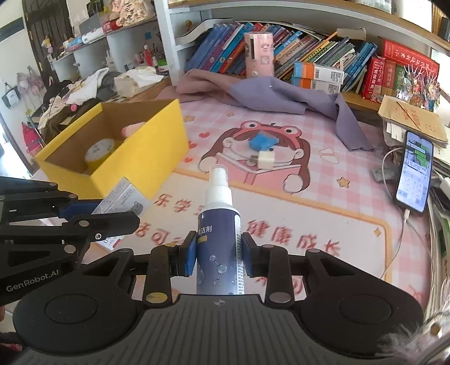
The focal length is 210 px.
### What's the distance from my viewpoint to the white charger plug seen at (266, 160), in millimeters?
357

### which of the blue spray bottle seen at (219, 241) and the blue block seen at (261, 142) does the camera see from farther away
blue block

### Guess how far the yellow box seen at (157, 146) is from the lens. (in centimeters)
33.7

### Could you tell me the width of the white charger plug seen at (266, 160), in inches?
1.3

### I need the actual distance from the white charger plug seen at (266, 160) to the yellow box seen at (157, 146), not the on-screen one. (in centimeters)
18.7

